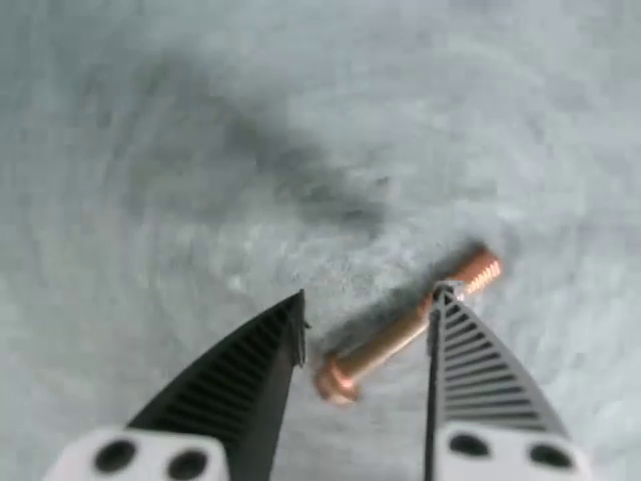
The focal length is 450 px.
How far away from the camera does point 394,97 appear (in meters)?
0.130

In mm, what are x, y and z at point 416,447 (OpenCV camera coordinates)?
(37, 80, 177)

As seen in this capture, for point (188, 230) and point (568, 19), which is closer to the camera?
point (568, 19)

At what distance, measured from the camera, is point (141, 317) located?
0.548ft

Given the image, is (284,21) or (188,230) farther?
(188,230)

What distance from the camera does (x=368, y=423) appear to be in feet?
0.574

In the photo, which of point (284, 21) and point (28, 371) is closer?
point (284, 21)

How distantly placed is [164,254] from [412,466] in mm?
127

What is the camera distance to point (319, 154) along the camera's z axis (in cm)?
13.9

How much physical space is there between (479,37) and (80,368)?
182 millimetres

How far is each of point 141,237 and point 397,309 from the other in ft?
0.299

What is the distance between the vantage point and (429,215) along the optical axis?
0.142 metres

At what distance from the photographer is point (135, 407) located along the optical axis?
0.602 feet

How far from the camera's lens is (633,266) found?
0.142 m

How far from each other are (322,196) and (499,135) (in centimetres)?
5.5

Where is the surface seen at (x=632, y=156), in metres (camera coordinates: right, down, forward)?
(0.090, -0.024, 0.130)

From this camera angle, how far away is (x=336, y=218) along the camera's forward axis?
0.146m

